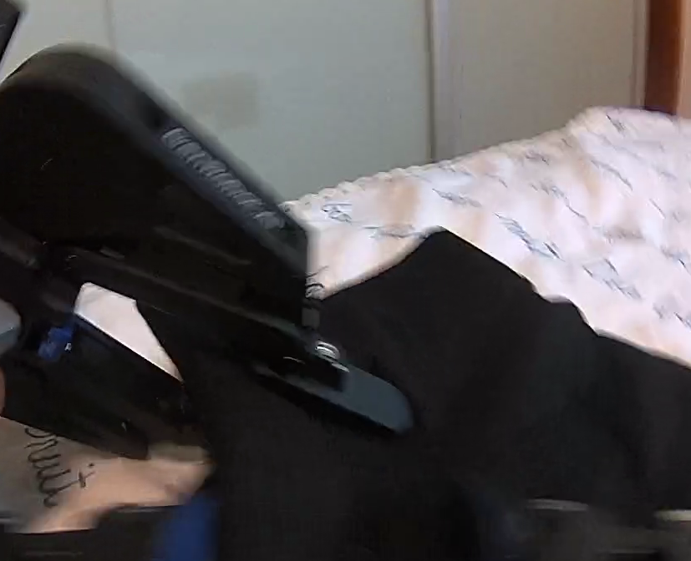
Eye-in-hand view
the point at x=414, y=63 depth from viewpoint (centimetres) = 85.8
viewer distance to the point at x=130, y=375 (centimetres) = 19.4
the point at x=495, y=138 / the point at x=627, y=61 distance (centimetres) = 52.9
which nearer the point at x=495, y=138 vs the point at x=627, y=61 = point at x=495, y=138
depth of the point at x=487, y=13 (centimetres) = 92.9
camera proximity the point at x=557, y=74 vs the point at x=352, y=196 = point at x=352, y=196
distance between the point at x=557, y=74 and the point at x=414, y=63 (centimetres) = 39.9
